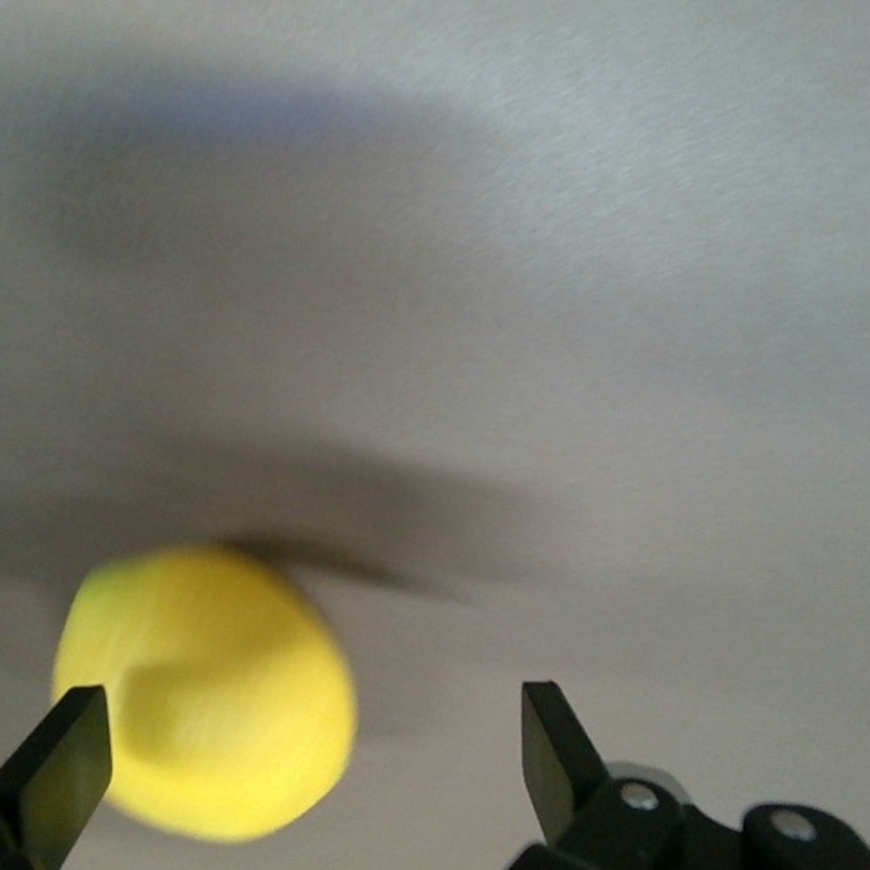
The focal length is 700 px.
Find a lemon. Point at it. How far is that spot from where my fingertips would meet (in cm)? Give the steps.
Where the fingertips would meet: pixel (317, 693), depth ≈ 16.4 cm
Lemon: pixel (223, 675), depth ≈ 16.2 cm
Forward = object depth - fingertip depth = 16.2 - 16.4 = -0.2 cm
Right of the fingertips ≈ -2.2 cm
Down from the fingertips ≈ -0.5 cm
Straight-line distance = √(forward² + right² + down²) = √((-0.2)² + (-2.2)² + (-0.5)²) = 2.3 cm
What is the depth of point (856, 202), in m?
0.152
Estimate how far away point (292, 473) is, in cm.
18.4
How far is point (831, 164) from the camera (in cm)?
15.0
